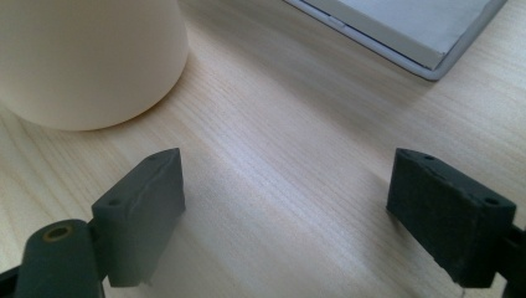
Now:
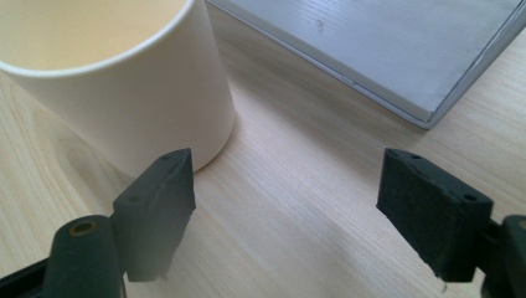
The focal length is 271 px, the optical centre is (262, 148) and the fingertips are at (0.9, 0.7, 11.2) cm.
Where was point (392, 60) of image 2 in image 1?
out of view
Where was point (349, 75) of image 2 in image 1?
[338, 14]
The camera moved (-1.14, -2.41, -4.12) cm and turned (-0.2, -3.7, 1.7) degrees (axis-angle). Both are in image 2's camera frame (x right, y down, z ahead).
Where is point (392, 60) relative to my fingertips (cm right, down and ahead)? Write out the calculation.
Same point in image 1: out of view, so can't triangulate
Depth by eye: about 17.6 cm
Right of the camera = (x - centre x) * depth / focal length = (392 - 262) * 17.6 / 271 = 8.4 cm
Down from the camera = (y - centre y) * depth / focal length = (60 - 148) * 17.6 / 271 = -5.7 cm
Offset = (right, down, depth) - fingertips = (8.4, -5.7, 17.6) - (0.9, 0.7, 11.2) = (7.5, -6.4, 6.4) cm
Between the fingers? no
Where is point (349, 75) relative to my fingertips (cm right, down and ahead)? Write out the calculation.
Same point in image 1: (338, 14)
Lens distortion: small
Without the rotation = (338, 14) rotated by (0.2, 3.7, -1.7) degrees = (353, 8)
Shift in y = 8 - 75 = -67 px
Pixels from centre = 8 - 148 = -140 px
Depth = (focal length * move down - pixels from centre * move ahead) / shift = (271 * (-2.41) - (-140) * (-4.12)) / (-67) = (-653.11 - 576.8) / (-67) = -1229.91 / (-67) = 18.4 cm
Right of the camera = (x - centre x) * depth / focal length = (349 - 262) * 18.4 / 271 = 5.9 cm
Down from the camera = (y - centre y) * depth / focal length = (75 - 148) * 18.4 / 271 = -5.0 cm
Offset = (right, down, depth) - fingertips = (5.9, -5.0, 18.4) - (0.9, 0.7, 11.2) = (5.0, -5.7, 7.2) cm
Between the fingers? no
